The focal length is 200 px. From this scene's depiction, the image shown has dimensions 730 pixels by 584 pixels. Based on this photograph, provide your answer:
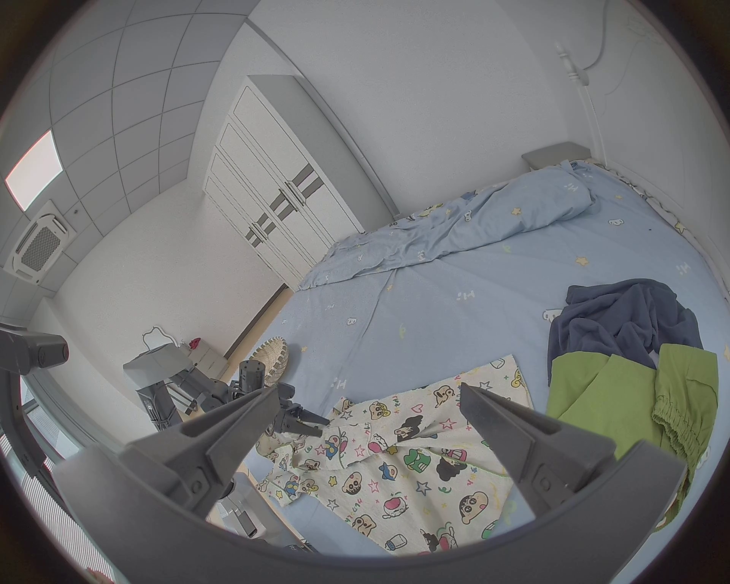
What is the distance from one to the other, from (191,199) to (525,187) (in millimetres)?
4104

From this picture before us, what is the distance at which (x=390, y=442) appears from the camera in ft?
0.969

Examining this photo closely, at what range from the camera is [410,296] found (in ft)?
2.087

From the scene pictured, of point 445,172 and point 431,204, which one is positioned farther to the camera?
point 431,204

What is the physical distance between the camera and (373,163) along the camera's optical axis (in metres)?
1.508

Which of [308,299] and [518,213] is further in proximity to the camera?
[308,299]

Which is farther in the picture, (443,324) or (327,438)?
(443,324)

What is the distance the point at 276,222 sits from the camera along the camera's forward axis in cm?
175.3

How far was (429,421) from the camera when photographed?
0.299 m

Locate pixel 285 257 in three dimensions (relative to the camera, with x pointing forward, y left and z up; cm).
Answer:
(213.6, 90.0, 39.7)

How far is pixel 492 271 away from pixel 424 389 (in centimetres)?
37.4

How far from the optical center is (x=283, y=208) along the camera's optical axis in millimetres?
1581

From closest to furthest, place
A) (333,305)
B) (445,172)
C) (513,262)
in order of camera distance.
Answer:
(513,262)
(333,305)
(445,172)

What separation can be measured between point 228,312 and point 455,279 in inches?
136.78

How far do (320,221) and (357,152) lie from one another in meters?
0.689

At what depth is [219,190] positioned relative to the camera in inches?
66.10

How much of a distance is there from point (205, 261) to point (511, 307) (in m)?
3.718

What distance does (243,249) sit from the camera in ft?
10.257

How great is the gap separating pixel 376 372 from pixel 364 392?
0.198 feet

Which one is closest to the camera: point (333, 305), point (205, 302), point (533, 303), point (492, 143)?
point (533, 303)

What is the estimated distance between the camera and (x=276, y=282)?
3.574m

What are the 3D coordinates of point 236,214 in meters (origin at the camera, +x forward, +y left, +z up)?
(1.881, 1.434, 0.875)

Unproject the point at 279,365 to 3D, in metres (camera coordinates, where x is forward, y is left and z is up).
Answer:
(0.663, 0.313, -0.267)
